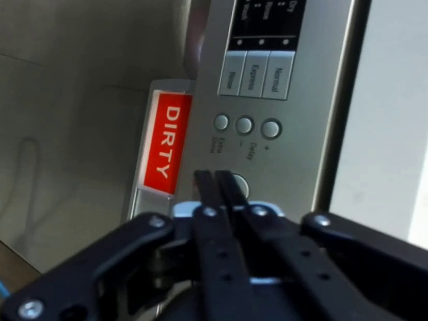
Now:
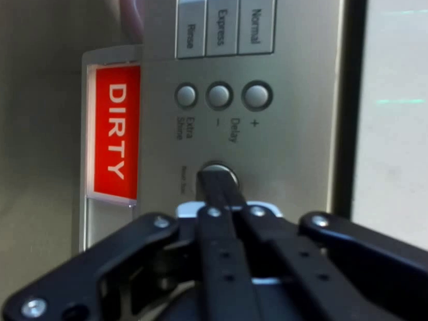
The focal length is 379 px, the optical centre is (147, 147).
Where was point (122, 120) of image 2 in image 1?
[173, 134]
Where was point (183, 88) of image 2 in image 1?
[219, 116]
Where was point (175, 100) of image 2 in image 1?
[213, 124]
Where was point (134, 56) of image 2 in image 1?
[189, 88]
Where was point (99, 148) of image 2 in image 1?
[152, 152]
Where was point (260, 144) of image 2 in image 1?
[269, 163]
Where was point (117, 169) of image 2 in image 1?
[163, 170]
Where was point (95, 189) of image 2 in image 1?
[144, 183]
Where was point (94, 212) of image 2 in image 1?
[141, 200]
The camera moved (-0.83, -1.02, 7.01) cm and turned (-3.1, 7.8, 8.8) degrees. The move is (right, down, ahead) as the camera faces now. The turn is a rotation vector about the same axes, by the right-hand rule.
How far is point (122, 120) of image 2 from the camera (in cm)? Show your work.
Same point in image 1: (173, 134)
Lens distortion: small
With the camera's turn undone = (173, 134) rotated by (3.1, -7.8, -8.8) degrees = (118, 114)
Parallax in y = 114 - 120 = -6 px, too small to triangulate
Estimated depth ≈ 21.7 cm
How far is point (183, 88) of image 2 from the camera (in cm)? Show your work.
Same point in image 1: (219, 116)
Lens distortion: small
With the camera's turn undone = (219, 116) rotated by (3.1, -7.8, -8.8) degrees = (160, 89)
Parallax in x = 160 - 183 = -23 px
Pixels from centre = 160 - 147 = 13 px
Depth = (focal length × move right - pixels from centre × move ahead) / parallax = (379 × (-0.83) - 13 × 7.01) / (-23) = (-314.57 - 91.13) / (-23) = -405.7 / (-23) = 17.6 cm
